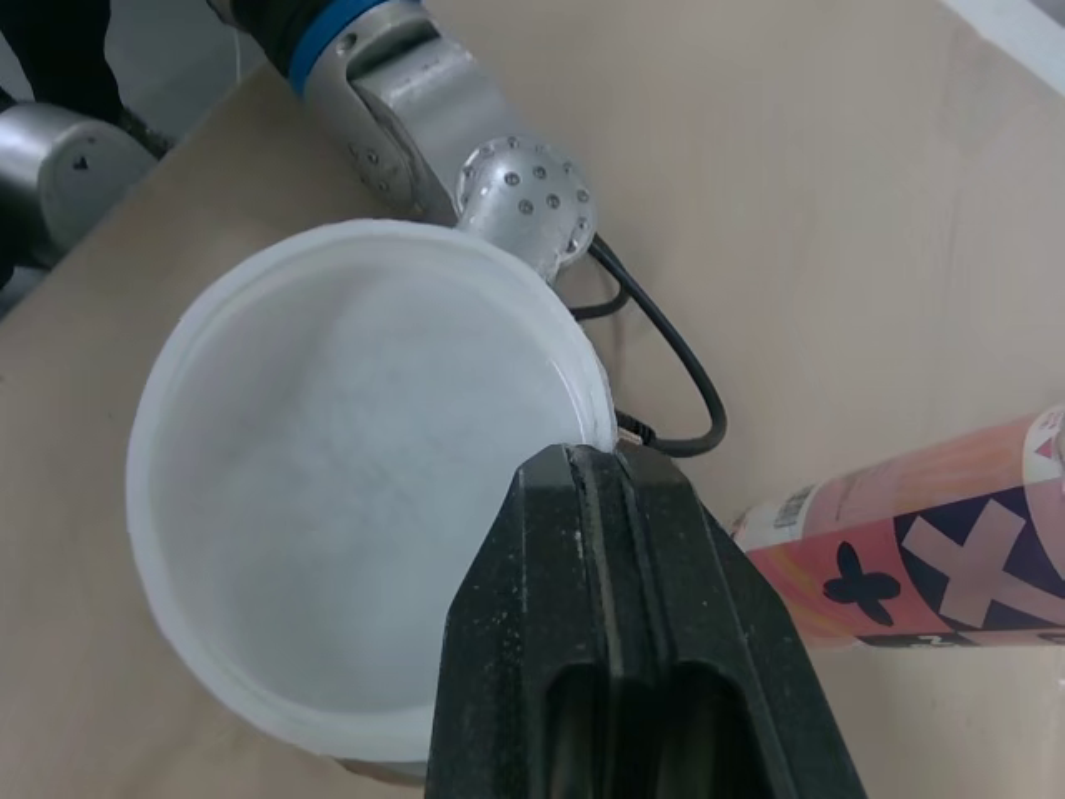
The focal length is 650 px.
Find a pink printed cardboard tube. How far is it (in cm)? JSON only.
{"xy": [929, 548], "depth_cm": 20.5}
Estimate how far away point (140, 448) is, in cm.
9.5
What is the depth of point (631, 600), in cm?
6.1
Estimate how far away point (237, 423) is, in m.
0.106
